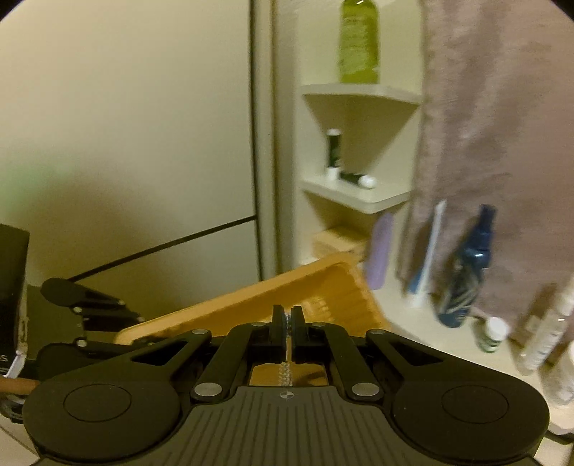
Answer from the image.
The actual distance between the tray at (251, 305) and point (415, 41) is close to 36.9 cm.
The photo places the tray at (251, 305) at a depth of 26.9 cm.
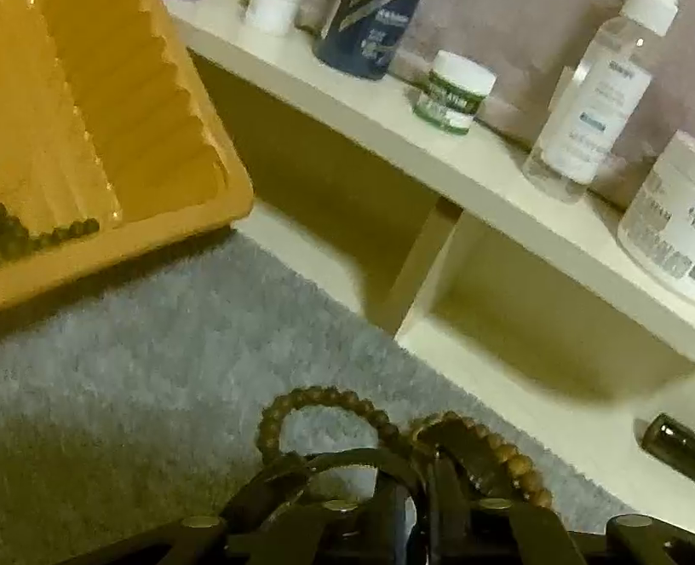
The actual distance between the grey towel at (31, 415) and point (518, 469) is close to 17.3 cm.
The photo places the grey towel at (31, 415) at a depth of 20.0 cm.
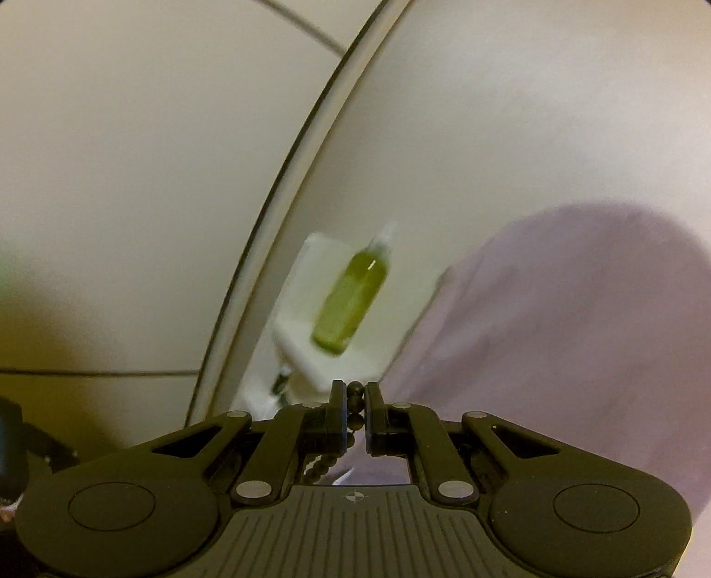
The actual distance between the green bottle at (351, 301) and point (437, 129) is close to 26.6 cm.
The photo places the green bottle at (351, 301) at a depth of 41.6 cm.
